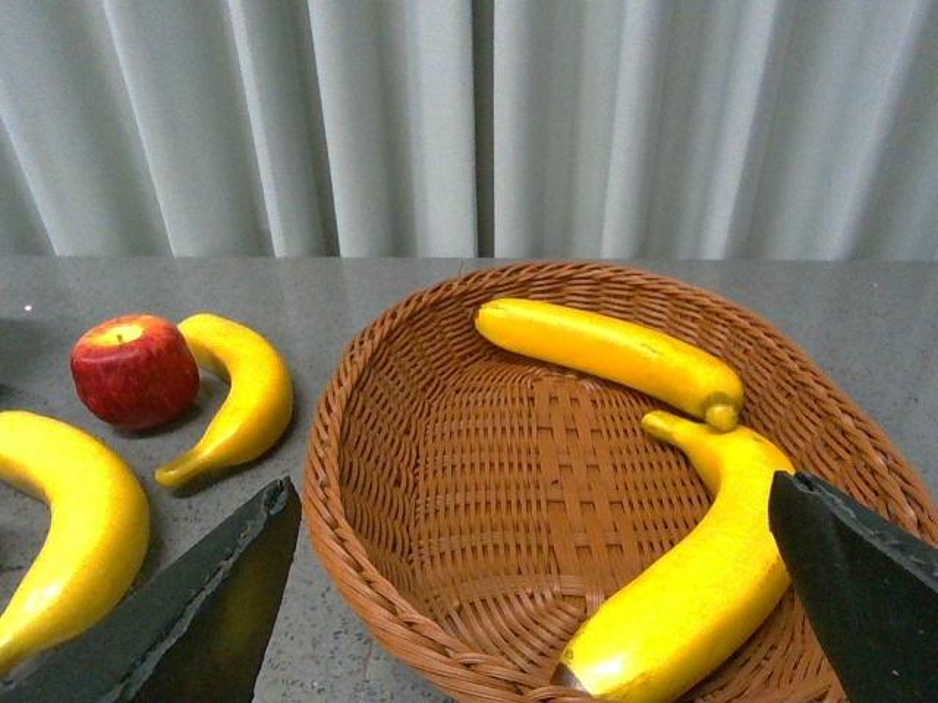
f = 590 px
Question: Is it a move to the right to line the TCP up with the apple?
Answer: nope

Question: quick one: wrist camera frame, up or down for the fingers to point at the wicker basket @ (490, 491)
Answer: Go down to aim at the wicker basket.

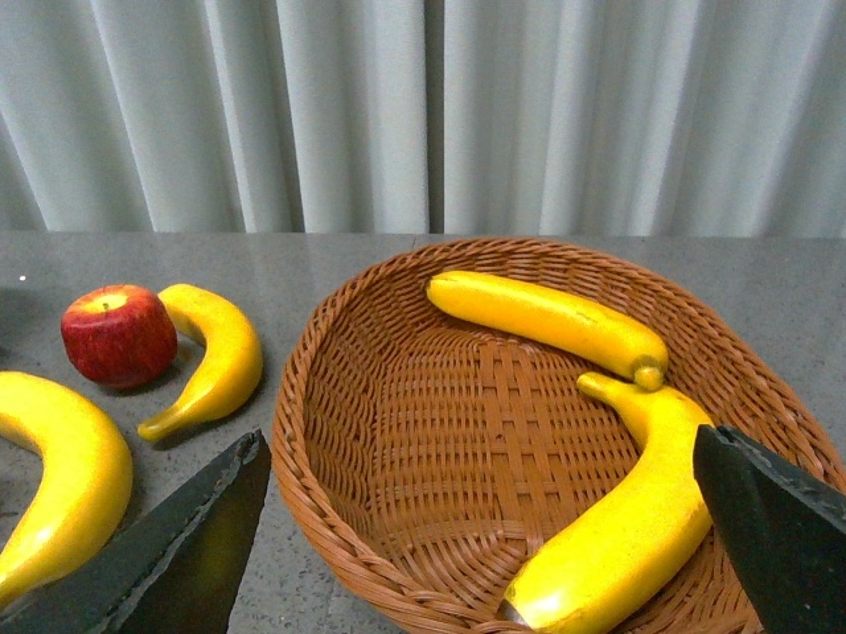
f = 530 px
Question: Is it a move to the right to line the TCP up with the long banana @ (600, 568)?
Answer: yep

Question: quick one: wrist camera frame, up or down for the fingers to point at the wicker basket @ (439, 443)
Answer: Go down to aim at the wicker basket.

